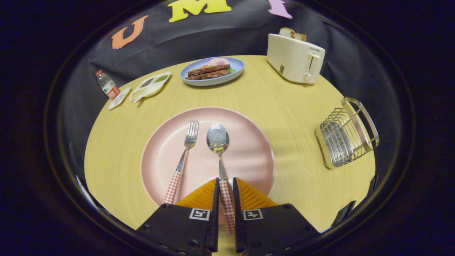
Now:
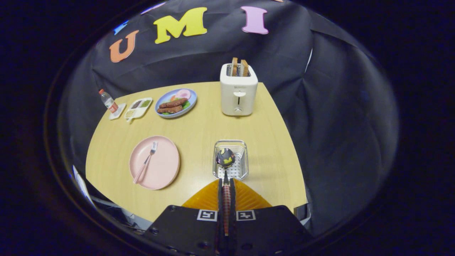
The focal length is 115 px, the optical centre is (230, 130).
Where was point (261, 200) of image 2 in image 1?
on the gripper
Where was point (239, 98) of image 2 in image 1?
[311, 61]
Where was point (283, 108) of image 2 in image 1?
hidden
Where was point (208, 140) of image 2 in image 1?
[289, 110]
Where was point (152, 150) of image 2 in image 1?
[189, 138]
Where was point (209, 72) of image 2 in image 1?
[238, 47]
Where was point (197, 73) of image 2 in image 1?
[223, 47]
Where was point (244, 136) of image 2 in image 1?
[322, 106]
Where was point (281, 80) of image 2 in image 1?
hidden
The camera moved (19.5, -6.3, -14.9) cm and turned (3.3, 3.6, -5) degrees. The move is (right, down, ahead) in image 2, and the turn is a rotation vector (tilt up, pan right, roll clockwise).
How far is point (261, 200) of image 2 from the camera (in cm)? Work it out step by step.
Same point in image 1: it moves with the camera, so can't triangulate
Depth by eye ≈ 8.1 cm
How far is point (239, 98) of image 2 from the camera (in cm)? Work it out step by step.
Same point in image 1: (311, 61)
Lens distortion: too large to triangulate
Depth by eye ≈ 36.5 cm
